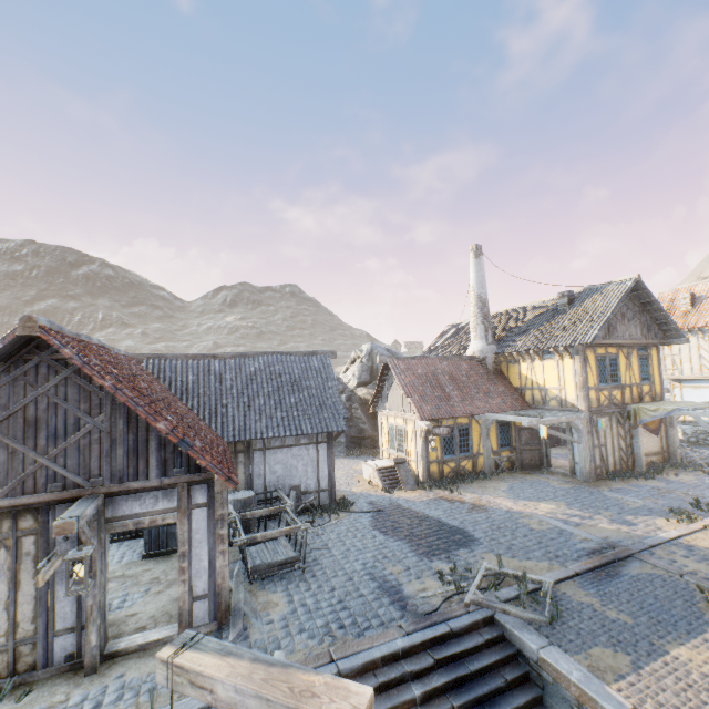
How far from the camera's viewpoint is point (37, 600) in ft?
20.0

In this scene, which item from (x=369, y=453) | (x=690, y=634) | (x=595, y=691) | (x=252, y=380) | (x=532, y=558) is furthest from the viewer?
(x=369, y=453)

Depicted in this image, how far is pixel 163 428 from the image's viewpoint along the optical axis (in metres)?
6.19

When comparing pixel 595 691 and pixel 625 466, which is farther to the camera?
pixel 625 466

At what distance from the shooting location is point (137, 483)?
21.4 ft

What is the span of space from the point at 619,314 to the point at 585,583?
507 inches

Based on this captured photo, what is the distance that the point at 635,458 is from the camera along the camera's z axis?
52.5ft

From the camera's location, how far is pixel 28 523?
20.1 ft

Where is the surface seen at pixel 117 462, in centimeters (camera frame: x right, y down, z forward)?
(-429, 196, 643)

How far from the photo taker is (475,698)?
595 centimetres

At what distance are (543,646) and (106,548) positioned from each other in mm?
8099

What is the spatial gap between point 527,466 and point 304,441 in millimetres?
11238

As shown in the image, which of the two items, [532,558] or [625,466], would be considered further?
[625,466]

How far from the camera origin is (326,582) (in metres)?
8.51

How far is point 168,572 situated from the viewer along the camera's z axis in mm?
9281

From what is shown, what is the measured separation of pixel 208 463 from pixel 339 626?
163 inches

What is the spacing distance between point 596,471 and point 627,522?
4.61 meters

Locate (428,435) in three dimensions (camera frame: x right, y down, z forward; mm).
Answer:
(3286, 3632, 15812)

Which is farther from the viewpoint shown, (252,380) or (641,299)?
(641,299)

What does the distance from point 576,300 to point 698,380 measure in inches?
450

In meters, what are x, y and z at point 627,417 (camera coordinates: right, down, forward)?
(12.46, 2.86, 16.17)

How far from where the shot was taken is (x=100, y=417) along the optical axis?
6.39 m

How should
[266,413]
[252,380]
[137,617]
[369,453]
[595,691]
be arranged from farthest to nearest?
[369,453] > [252,380] > [266,413] > [137,617] > [595,691]
